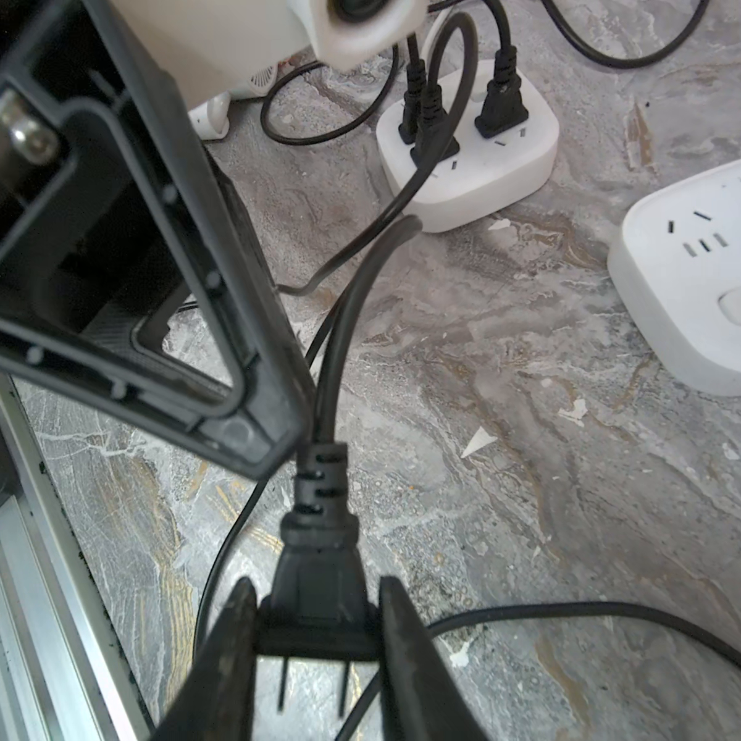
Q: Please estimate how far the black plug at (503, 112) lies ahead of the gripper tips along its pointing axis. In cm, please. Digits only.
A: 21.9
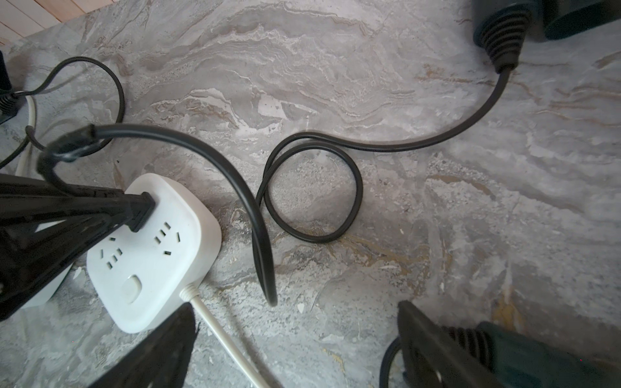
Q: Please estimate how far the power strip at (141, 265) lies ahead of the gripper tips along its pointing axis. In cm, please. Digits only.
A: 6.3
